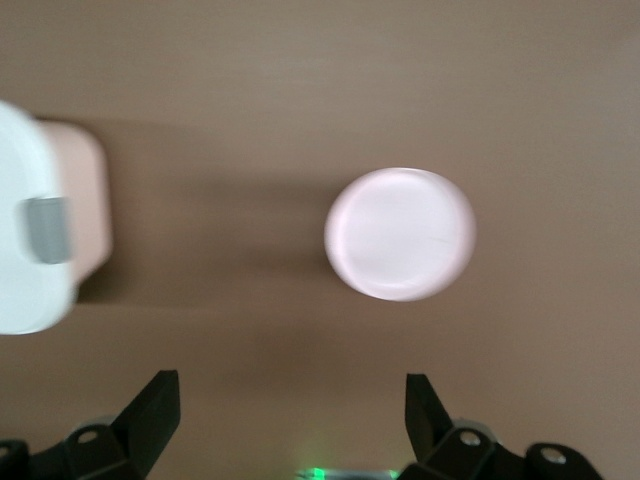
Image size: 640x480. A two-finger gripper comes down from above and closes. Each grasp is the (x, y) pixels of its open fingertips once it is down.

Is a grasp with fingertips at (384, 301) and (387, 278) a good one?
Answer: Yes

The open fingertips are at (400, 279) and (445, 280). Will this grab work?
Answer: No

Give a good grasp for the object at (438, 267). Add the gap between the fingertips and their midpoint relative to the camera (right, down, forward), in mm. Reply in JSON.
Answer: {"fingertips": [[412, 265], [434, 293]], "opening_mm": 55, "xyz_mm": [145, 55, 556]}

